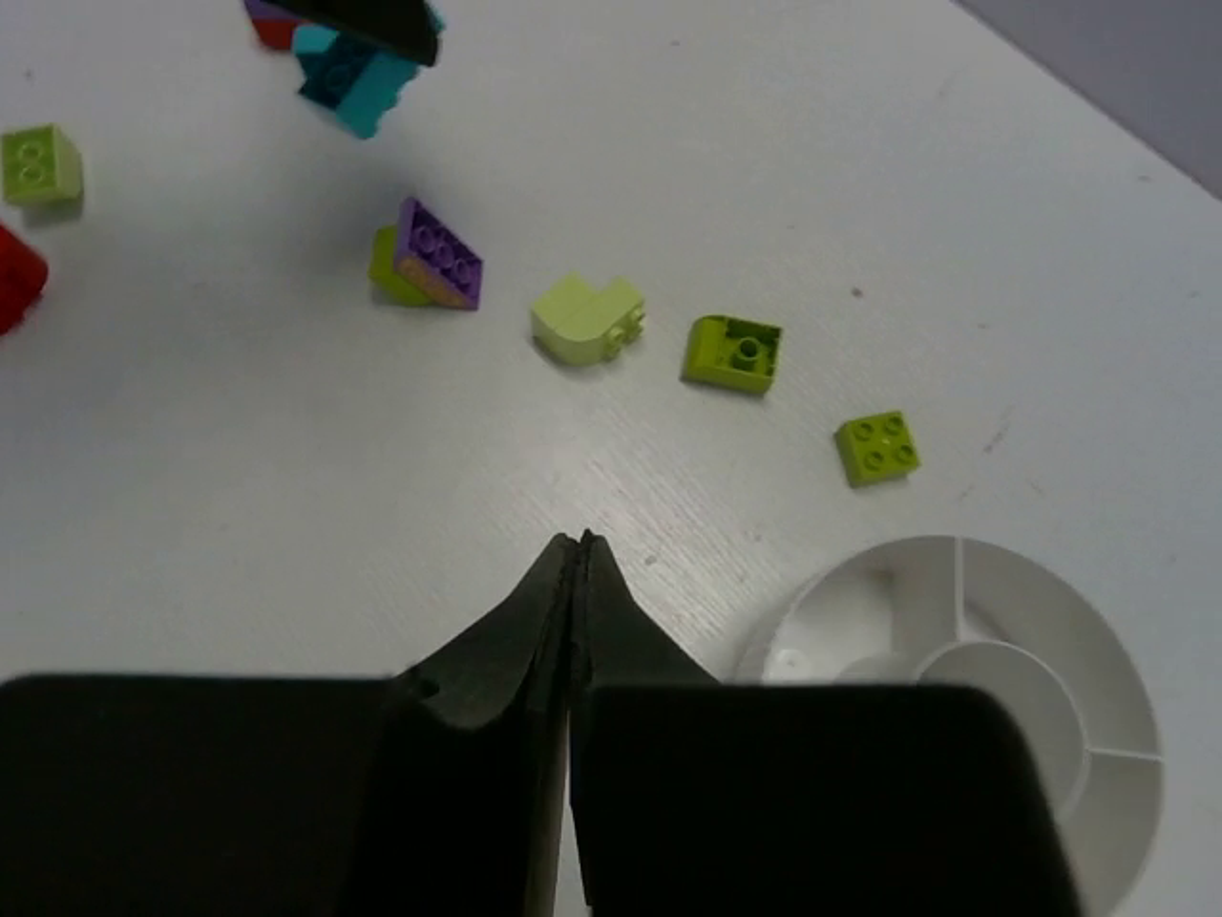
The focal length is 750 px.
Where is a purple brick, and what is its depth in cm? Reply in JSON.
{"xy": [434, 258], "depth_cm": 38.3}
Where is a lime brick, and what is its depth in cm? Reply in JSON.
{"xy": [41, 157], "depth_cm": 42.0}
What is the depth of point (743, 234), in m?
0.44
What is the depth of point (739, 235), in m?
0.44
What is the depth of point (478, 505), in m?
0.39
